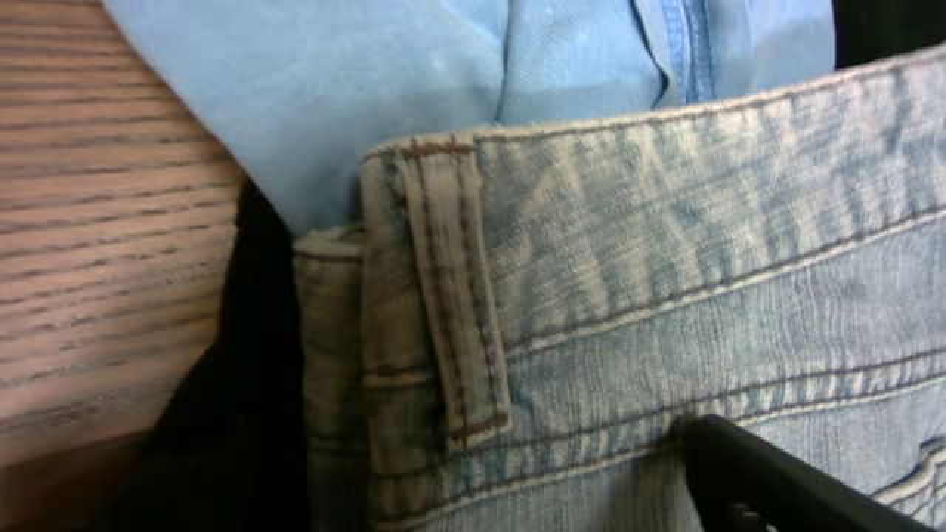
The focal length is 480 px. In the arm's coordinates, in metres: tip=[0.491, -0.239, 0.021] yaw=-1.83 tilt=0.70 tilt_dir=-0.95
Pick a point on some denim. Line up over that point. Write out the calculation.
Denim: at (609, 278)
Where the gripper would land: (467, 440)
Offset right in the picture ≈ 0.025 m
Offset up in the picture ≈ 0.032 m
Picture right, in the arm's axes = (cos(yaw), sin(yaw)) = (cos(-1.83), sin(-1.83)) = (-0.256, -0.967)
Picture up, in the arm's axes = (-sin(yaw), cos(yaw)) = (0.967, -0.256)
Move = offset right × picture right + offset up × picture up = 0.025 × (-0.256, -0.967) + 0.032 × (0.967, -0.256) = (0.025, -0.032) m
Target = tip + move = (0.491, -0.239) + (0.025, -0.032) = (0.516, -0.271) m
Length of the move = √(0.025² + (-0.032)²) = 0.041 m
Lined up already (within 0.02 m)? 0.041 ≥ 0.02, so no
